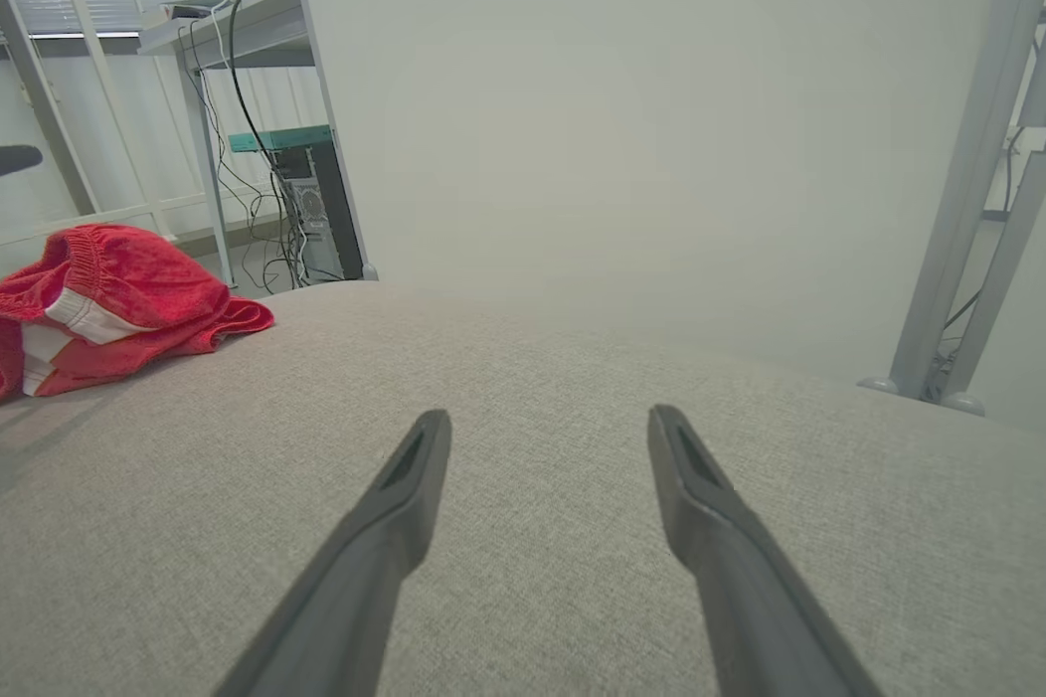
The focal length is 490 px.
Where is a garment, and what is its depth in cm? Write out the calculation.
Pixel: (95, 299)
Edges: (77, 226), (121, 378)
Span in the image = √((121 - 77)² + (378 - 226)²) = 158 px
Actual span ≈ 10.0 cm
Distance = focal length · actual span / span in the image = 490 · 10.0 / 158 = 31.0 cm
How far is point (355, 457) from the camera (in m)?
0.227
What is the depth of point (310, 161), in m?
1.370
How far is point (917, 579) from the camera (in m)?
0.150
